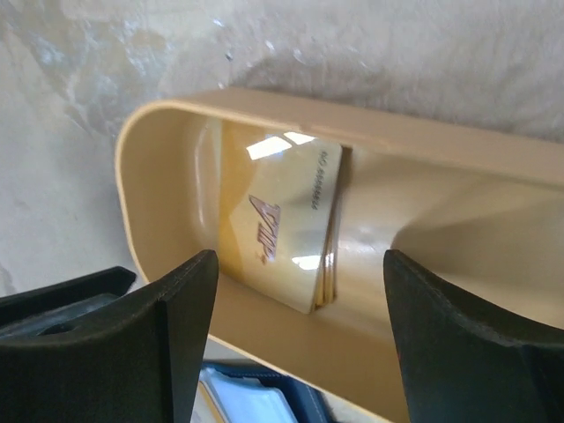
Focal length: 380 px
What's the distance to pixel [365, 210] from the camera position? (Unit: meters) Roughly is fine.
About 0.15 m.
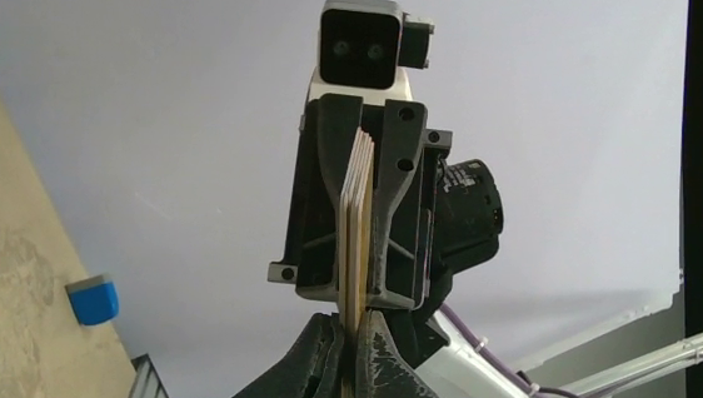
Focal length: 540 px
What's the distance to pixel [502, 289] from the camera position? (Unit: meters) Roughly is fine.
About 0.88 m.
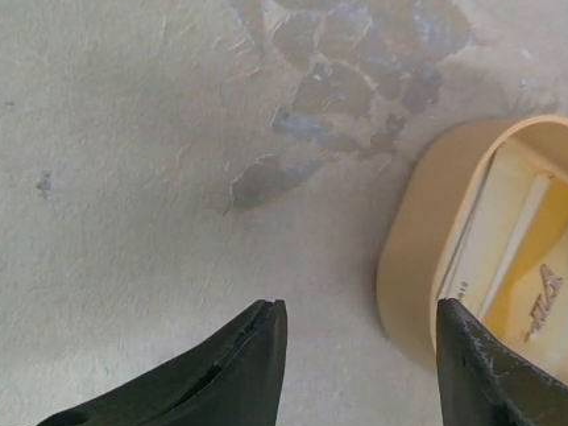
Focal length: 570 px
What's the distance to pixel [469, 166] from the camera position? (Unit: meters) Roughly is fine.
About 0.18 m.
